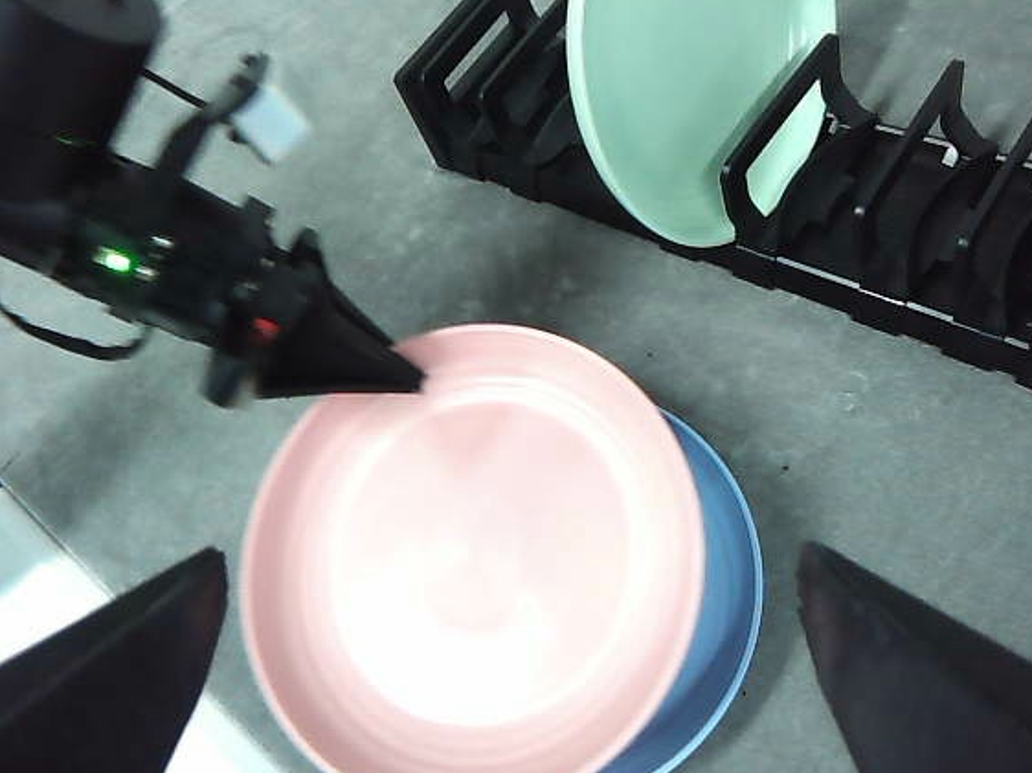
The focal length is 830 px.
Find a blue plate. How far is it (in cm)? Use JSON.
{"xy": [728, 579], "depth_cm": 36.8}
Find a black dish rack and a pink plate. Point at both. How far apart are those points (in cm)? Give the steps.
Black dish rack: at (939, 212), depth ≈ 42.2 cm
Pink plate: at (482, 579), depth ≈ 36.6 cm
Offset in the image plane ≈ 28.8 cm
Depth offset = 42.2 − 36.6 = 5.6 cm
Straight-line distance = √(offset in the image plane² + depth offset²) = √(28.8² + 5.6²) = 29.3 cm
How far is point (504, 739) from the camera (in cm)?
32.9
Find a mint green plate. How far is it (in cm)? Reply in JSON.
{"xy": [700, 85], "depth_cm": 44.2}
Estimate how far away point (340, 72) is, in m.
0.679
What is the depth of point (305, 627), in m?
0.357
